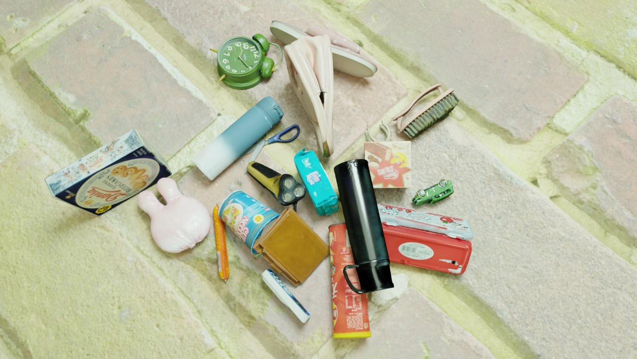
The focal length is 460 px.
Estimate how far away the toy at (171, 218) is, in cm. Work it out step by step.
Opposite edges: (158, 179), (201, 241)
Physical size across the view: about 15.3 cm
Size in the image = sqrt((201 - 158)^2 + (241 - 179)^2) = 75 px
Depth = focal length * physical size / size in the image = 460 * 15.3 / 75 = 93.8 cm
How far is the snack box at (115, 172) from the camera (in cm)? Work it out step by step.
Opposite edges: (60, 200), (152, 148)
Physical size across the view: about 20.8 cm
Size in the image = sqrt((152 - 60)^2 + (200 - 148)^2) = 106 px
Depth = focal length * physical size / size in the image = 460 * 20.8 / 106 = 90.3 cm
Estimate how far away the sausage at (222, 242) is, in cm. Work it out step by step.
Opposite edges: (217, 205), (224, 281)
Physical size across the view: about 15.6 cm
Size in the image = sqrt((224 - 217)^2 + (281 - 205)^2) = 76 px
Depth = focal length * physical size / size in the image = 460 * 15.6 / 76 = 94.4 cm
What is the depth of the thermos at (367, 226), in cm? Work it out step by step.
Opposite edges: (347, 160), (370, 292)
Physical size across the view: about 24.8 cm
Size in the image = sqrt((370 - 347)^2 + (292 - 160)^2) = 134 px
Depth = focal length * physical size / size in the image = 460 * 24.8 / 134 = 85.1 cm
